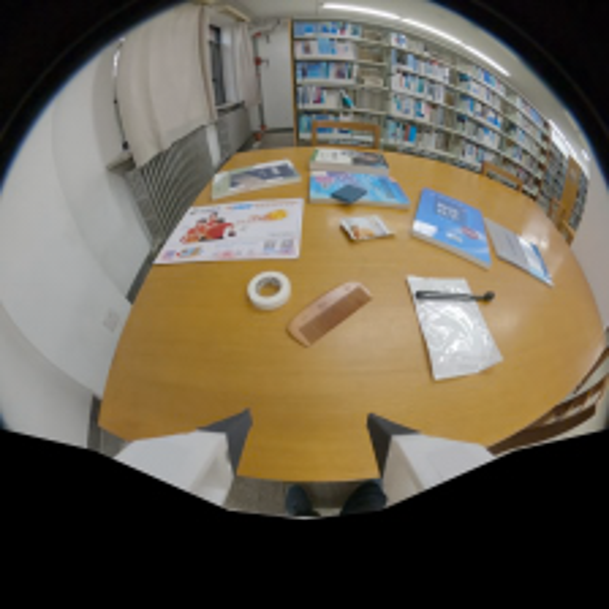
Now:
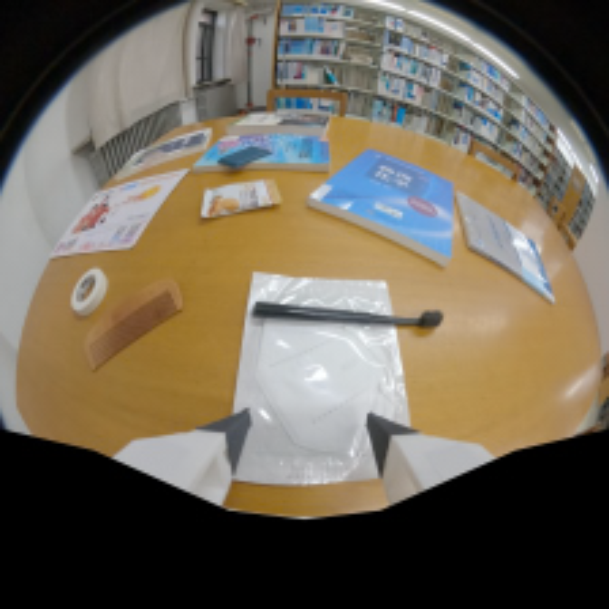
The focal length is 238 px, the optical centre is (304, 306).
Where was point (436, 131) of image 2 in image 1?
[444, 145]
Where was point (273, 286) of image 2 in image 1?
[418, 282]
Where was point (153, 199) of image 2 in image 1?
[287, 221]
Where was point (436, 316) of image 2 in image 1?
[491, 294]
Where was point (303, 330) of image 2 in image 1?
[440, 304]
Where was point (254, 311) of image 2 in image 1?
[416, 296]
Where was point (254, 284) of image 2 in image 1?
[410, 281]
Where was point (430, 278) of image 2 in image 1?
[483, 276]
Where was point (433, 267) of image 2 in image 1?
[483, 270]
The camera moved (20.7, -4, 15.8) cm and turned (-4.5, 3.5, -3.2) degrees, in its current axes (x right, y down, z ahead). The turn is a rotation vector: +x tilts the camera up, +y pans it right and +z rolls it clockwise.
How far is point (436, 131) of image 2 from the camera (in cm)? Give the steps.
Same point in image 1: (444, 145)
Lens distortion: too large to triangulate
Depth by eye ≈ 178.0 cm
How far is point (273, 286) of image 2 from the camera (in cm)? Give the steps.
Same point in image 1: (418, 282)
Lens distortion: too large to triangulate
Depth by eye ≈ 22.6 cm
